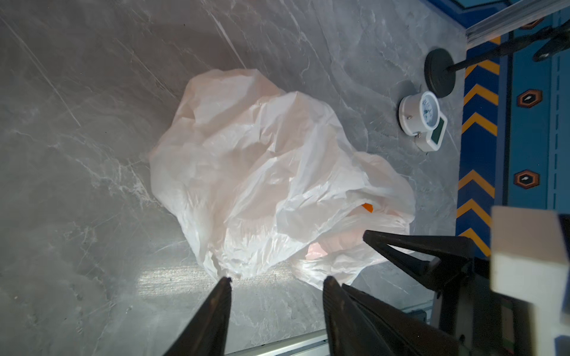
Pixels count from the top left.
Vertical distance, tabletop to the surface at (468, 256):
9 inches
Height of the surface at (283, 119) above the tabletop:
6 inches
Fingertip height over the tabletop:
9 inches
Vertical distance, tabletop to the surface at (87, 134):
0 inches
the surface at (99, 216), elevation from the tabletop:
0 inches
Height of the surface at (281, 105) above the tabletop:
6 inches
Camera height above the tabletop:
12 inches
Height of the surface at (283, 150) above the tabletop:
6 inches
